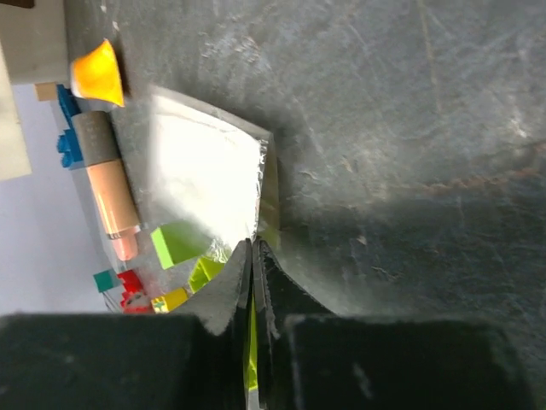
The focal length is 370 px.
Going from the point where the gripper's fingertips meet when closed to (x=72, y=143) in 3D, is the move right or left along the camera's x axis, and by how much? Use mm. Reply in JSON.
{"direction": "left", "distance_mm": 181}

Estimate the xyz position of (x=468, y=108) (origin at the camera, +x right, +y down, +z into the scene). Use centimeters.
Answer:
(4.2, -2.1, 8.2)

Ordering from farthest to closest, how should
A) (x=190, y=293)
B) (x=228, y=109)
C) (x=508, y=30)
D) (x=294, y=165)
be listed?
1. (x=190, y=293)
2. (x=228, y=109)
3. (x=294, y=165)
4. (x=508, y=30)

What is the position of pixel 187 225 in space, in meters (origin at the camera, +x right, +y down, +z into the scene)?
(-0.052, 0.012, 0.221)

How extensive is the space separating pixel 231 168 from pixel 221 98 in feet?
0.107

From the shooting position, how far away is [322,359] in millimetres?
32

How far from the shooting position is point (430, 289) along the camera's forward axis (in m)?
0.103

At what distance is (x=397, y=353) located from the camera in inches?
1.27

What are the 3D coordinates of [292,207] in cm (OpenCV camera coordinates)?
(0.7, 0.1, 14.4)

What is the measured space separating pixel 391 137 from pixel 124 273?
417 millimetres

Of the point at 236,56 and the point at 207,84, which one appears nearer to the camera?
the point at 236,56

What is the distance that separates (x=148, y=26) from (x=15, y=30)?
26.3cm

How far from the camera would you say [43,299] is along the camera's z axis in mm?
736

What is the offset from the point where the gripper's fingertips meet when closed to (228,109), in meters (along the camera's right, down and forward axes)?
(-0.012, -0.059, 0.012)

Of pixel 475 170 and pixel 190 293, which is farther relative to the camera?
pixel 190 293

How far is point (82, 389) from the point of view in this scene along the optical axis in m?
0.029

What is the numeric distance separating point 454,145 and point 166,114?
0.536ft

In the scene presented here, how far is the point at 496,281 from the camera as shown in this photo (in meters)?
0.087

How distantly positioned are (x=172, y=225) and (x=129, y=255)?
0.624 feet

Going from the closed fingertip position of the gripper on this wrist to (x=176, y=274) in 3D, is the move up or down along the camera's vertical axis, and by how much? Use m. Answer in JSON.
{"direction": "down", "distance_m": 0.039}

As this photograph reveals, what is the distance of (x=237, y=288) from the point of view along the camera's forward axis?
0.305 feet

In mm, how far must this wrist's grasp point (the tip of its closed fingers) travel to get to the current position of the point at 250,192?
22

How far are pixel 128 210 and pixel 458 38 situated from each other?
31.0cm

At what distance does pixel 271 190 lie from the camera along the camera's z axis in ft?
0.499

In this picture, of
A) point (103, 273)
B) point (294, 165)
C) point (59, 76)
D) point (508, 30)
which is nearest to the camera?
point (508, 30)

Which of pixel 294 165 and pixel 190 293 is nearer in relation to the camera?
pixel 294 165

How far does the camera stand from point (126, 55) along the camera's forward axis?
25.1 centimetres
